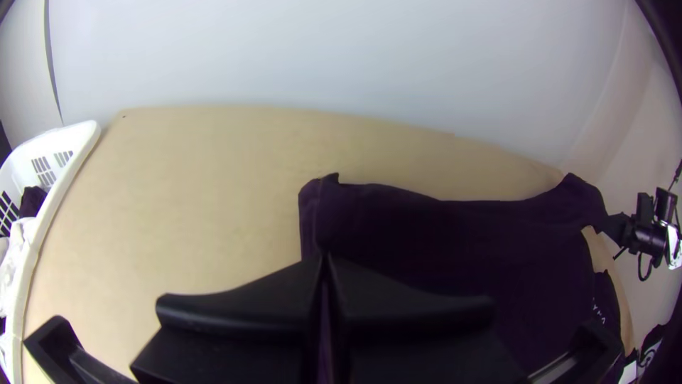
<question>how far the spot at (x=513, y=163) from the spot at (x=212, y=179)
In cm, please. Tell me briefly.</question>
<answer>Somewhere around 58.9 cm.</answer>
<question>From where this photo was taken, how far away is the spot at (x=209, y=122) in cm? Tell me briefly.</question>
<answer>About 29.9 cm from the camera.</answer>
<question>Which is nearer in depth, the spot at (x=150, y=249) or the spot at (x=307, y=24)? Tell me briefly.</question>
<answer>The spot at (x=150, y=249), I think.</answer>
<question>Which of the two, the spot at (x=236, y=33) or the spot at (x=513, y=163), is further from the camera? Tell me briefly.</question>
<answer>It's the spot at (x=513, y=163).</answer>
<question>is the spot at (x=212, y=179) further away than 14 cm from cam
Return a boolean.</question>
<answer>true</answer>
